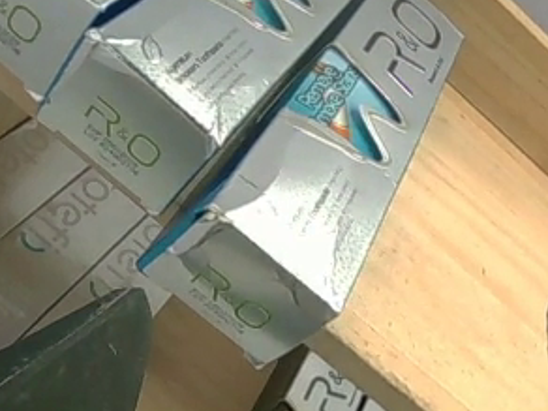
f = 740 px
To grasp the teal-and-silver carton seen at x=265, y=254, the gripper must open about 0.05 meters.
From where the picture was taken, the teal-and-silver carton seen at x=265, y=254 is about 0.19 meters away.
